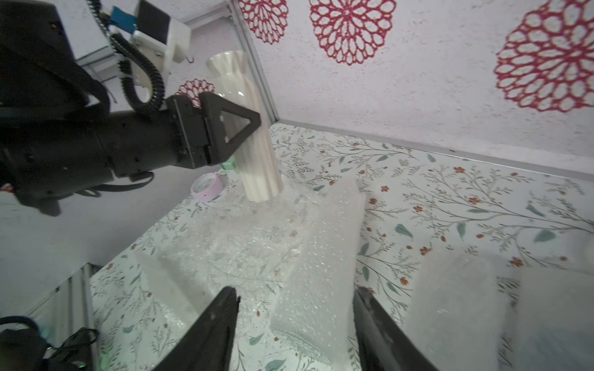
Distance from the claw tips to the vase @ (257, 160) is estimated at 203 mm.
